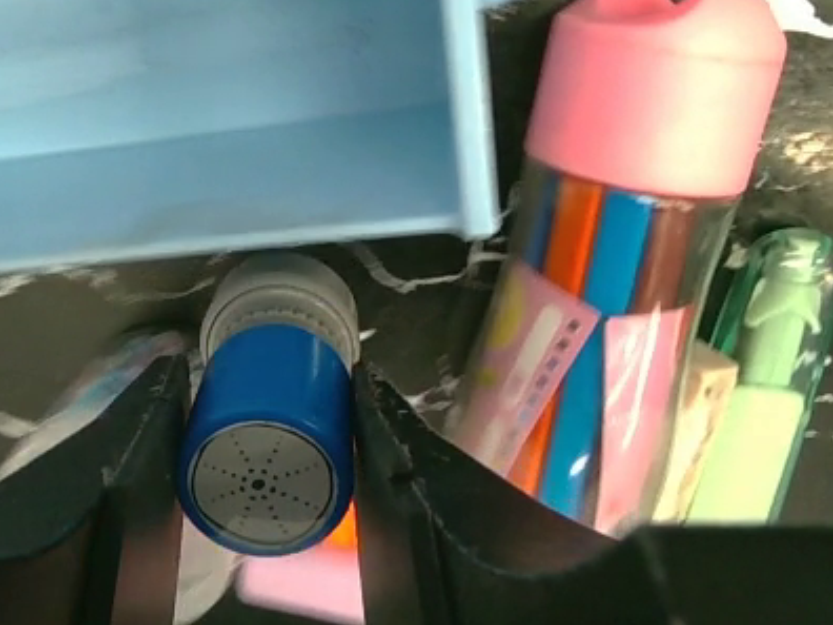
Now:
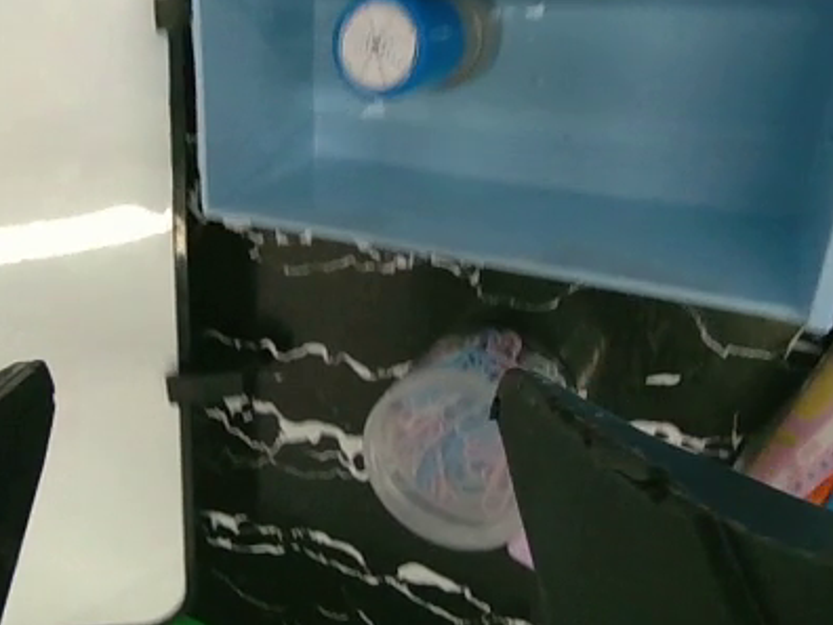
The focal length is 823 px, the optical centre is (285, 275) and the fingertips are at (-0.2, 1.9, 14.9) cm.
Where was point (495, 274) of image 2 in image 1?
[125, 267]
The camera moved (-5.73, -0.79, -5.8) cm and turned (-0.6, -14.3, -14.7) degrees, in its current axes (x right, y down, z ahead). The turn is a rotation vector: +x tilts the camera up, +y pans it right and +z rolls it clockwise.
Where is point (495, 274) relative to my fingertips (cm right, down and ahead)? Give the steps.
In image 1: (125, 267)
Lens distortion: small
Without the rotation = (125, 267) rotated by (0.6, 14.3, 14.7) degrees = (338, 245)
Shift in x = 338 - 495 = -157 px
Pixels from centre = 338 - 285 = 53 px
Depth = (focal length * move right - pixels from centre * move ahead) / shift = (823 * (-5.73) - 53 * (-5.8)) / (-157) = (-4715.79 - (-307.4)) / (-157) = -4408.39 / (-157) = 28.1 cm
Right of the camera = (x - centre x) * depth / focal length = (495 - 285) * 28.1 / 823 = 7.2 cm
Down from the camera = (y - centre y) * depth / focal length = (274 - 275) * 28.1 / 823 = 0.0 cm
Offset = (right, down, depth) - fingertips = (7.2, 0.0, 28.1) - (-0.2, 1.9, 14.9) = (7.4, -1.9, 13.2) cm
Between the fingers? no
